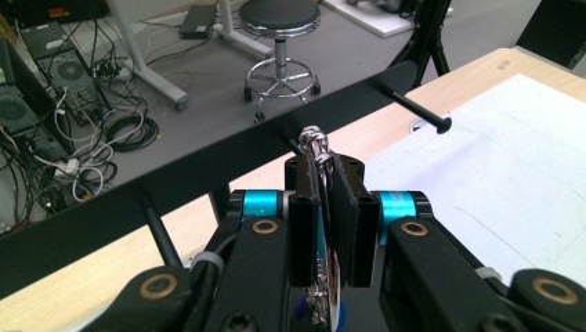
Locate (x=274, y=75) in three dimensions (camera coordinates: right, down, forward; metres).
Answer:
(-0.100, -0.482, 1.593)

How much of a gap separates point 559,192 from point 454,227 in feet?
0.484

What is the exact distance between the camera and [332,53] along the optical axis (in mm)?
1875

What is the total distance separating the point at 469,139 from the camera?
1.333 feet

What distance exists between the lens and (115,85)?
1616mm

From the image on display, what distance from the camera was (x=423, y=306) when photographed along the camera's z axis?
2.16 inches

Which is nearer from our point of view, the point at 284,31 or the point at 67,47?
the point at 284,31

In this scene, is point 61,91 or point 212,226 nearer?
point 212,226

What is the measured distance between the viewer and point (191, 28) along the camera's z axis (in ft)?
6.497

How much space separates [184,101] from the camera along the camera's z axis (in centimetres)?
148.6

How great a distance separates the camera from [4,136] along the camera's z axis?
110.7cm

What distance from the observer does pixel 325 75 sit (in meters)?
1.711

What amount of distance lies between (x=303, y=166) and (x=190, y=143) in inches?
52.37

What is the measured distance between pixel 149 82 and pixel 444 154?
1565mm

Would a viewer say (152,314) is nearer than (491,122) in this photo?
Yes

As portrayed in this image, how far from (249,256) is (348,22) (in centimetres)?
238.3

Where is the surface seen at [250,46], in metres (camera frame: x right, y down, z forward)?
(-0.258, -0.729, 1.824)
